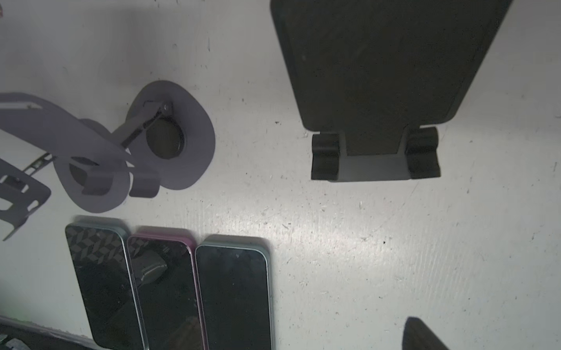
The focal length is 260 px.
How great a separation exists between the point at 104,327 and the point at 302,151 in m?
0.29

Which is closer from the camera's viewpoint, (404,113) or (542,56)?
(404,113)

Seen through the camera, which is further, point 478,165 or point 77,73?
point 77,73

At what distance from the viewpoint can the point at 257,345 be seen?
0.26m

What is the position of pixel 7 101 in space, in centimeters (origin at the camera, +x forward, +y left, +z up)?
(12.2, 12.2, 3.0)

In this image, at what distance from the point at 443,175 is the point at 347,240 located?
3.38 inches

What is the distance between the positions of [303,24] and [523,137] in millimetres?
186

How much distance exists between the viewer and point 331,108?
0.11 metres

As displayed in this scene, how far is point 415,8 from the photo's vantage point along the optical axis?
0.246 feet

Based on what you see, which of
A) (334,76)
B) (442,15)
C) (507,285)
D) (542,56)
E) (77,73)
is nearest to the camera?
(442,15)

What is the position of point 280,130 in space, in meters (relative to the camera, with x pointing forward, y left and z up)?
(0.211, -0.001, 0.033)

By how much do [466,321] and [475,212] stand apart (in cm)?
8.8

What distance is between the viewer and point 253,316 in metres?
0.25

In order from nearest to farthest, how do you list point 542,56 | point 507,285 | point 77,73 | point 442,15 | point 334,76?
point 442,15, point 334,76, point 542,56, point 507,285, point 77,73

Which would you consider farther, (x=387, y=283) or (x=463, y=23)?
(x=387, y=283)

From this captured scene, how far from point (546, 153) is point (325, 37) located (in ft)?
0.63

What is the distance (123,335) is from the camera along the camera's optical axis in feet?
0.96

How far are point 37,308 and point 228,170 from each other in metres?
0.30

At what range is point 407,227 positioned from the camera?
205 mm

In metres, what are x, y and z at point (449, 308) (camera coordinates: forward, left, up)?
(0.211, -0.139, -0.103)

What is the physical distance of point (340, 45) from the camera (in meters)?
0.09

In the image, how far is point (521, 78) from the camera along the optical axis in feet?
0.56

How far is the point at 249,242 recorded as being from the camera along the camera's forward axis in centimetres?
23.8
